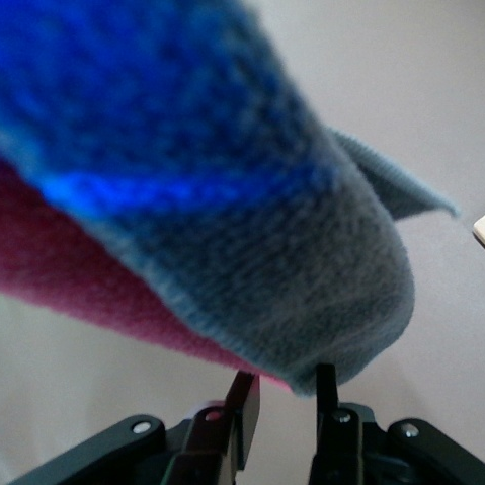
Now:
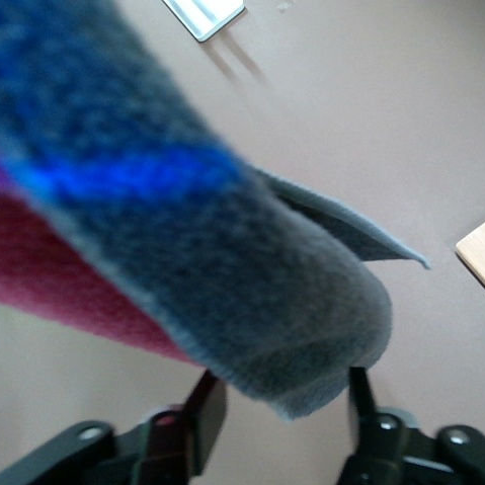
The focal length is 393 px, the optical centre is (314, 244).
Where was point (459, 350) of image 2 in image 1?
[477, 334]
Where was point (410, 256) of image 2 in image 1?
moved
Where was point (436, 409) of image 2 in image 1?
[454, 395]
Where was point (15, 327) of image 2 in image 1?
[22, 314]
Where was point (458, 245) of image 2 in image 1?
[476, 225]
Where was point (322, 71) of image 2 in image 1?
[331, 46]
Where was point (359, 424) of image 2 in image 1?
on the gripper
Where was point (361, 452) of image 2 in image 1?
on the gripper
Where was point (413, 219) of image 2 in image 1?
hidden
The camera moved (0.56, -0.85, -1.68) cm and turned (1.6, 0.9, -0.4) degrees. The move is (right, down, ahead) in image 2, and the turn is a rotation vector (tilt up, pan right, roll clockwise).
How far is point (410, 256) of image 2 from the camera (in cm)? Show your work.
Match in image 1: it moved, so can't triangulate
Estimated depth: about 15.7 cm
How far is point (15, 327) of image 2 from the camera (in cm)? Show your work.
Match in image 1: (22, 314)
Lens distortion: small
With the camera's turn undone = (22, 314) rotated by (-1.6, -0.9, 0.4) degrees = (10, 324)
Disparity in x = 10 - 15 = -5 px, too small to triangulate
Estimated depth: about 59.4 cm
